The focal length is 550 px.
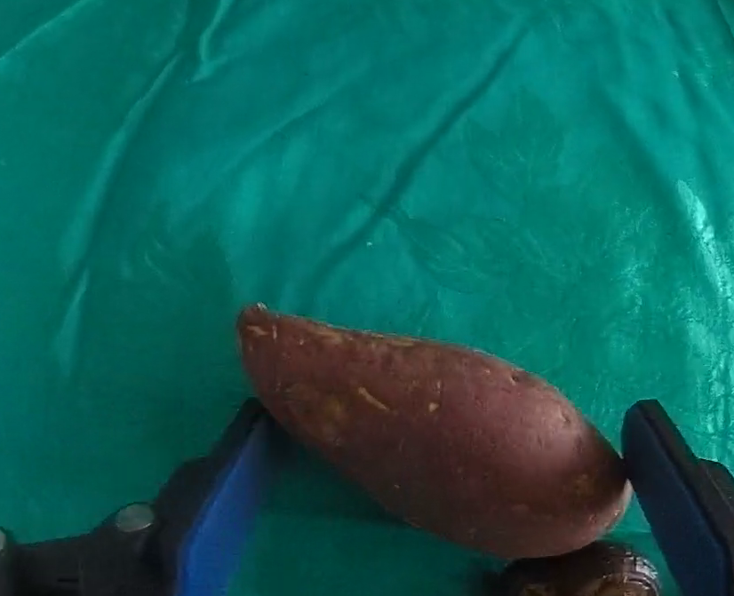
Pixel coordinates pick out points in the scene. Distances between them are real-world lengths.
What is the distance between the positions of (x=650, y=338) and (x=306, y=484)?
0.102 m

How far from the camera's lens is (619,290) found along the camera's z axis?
0.478 ft

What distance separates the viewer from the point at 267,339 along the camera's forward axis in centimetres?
10.6

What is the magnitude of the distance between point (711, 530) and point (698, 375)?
3.60 inches

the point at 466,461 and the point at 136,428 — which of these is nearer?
the point at 466,461

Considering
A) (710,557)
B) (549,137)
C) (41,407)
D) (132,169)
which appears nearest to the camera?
(710,557)

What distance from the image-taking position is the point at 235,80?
0.151 metres

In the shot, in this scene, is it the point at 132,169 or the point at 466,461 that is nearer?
the point at 466,461

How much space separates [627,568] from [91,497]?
0.122 meters

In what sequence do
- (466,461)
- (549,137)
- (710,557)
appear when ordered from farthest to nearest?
(549,137), (466,461), (710,557)

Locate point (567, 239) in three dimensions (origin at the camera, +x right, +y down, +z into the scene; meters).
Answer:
(0.057, -0.017, 0.149)

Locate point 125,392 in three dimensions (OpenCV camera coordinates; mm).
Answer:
(-58, 23, 122)

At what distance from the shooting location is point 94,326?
0.412 ft

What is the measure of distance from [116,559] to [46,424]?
6.6cm

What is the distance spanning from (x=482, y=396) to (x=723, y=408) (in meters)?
0.098

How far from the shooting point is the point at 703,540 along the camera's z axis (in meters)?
0.065

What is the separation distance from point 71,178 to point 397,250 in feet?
0.309

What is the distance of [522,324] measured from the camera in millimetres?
139

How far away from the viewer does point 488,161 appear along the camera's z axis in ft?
0.503

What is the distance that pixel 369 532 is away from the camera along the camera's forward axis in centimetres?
12.0

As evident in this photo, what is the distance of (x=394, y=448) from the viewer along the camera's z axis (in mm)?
96

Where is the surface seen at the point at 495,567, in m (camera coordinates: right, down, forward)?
(0.029, 0.066, 0.120)

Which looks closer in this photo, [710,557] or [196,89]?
[710,557]
